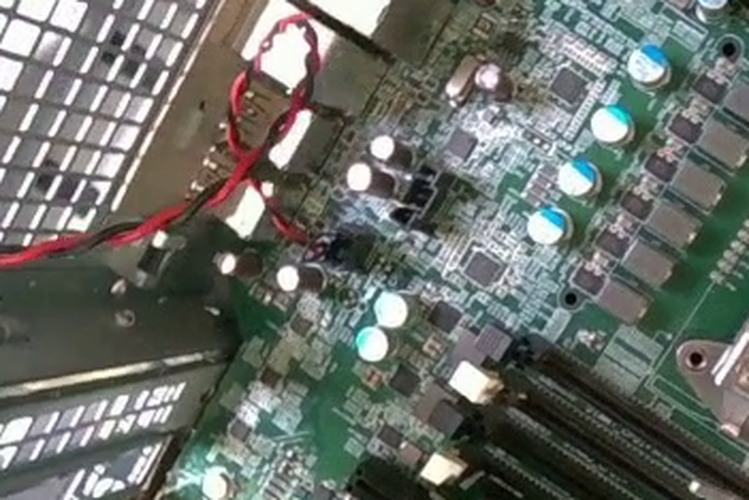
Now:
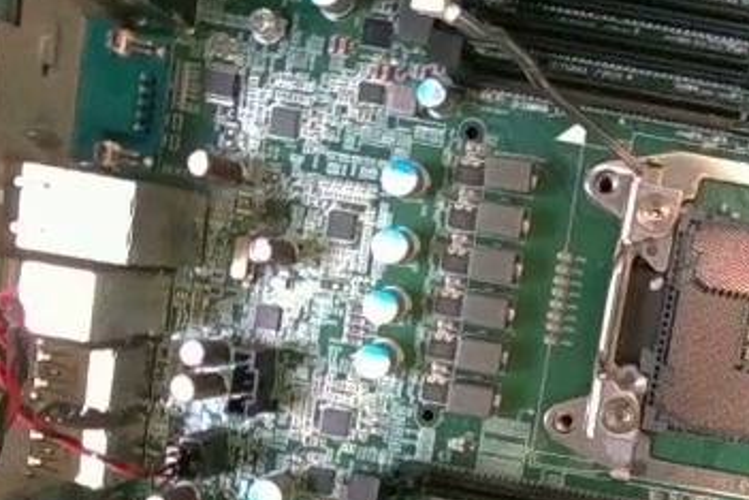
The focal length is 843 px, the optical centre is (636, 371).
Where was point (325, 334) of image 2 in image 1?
[507, 182]
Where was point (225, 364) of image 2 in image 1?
[401, 171]
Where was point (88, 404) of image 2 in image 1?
[269, 155]
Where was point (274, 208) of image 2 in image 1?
[511, 42]
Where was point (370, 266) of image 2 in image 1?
[578, 135]
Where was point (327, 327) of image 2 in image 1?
[512, 177]
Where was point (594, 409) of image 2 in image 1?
[731, 359]
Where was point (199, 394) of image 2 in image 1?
[370, 189]
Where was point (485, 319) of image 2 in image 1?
[666, 232]
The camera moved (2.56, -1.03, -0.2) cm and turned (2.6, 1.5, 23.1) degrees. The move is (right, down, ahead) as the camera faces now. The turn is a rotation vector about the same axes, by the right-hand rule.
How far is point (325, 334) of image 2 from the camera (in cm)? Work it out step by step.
In image 1: (507, 182)
Lens distortion: small
With the camera's turn undone = (507, 182) rotated by (-2.6, -1.5, -23.1) degrees = (430, 290)
Parallax in x = 430 − 325 = 105 px
Pixels from centre = 430 − 636 = -206 px
Depth = (focal length × move right − pixels from centre × move ahead) ÷ parallax = (843 × 2.56 − (-206) × (-0.2)) ÷ 105 = (2158.08 − 41.2) ÷ 105 = 2116.88 ÷ 105 = 20.2 cm
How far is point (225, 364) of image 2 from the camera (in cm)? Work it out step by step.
In image 1: (401, 171)
Lens distortion: small
With the camera's turn undone = (401, 171) rotated by (-2.6, -1.5, -23.1) degrees = (327, 321)
Parallax in x = 327 − 225 = 102 px
Pixels from centre = 327 − 636 = -309 px
Depth = (focal length × move right − pixels from centre × move ahead) ÷ parallax = (843 × 2.56 − (-309) × (-0.2)) ÷ 102 = (2158.08 − 61.8) ÷ 102 = 2096.28 ÷ 102 = 20.6 cm
